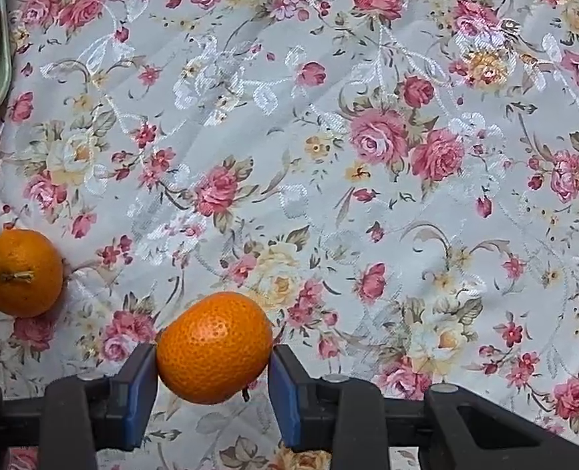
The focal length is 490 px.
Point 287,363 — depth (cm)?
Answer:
Looks like 11.6 cm.
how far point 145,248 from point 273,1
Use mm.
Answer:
143 mm or so.
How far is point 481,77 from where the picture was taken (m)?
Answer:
About 0.233 m.
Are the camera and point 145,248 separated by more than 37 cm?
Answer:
no
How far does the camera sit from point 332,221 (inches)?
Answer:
Approximately 8.9 in.
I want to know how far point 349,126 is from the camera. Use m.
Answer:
Point 349,126 sits about 0.232 m away.
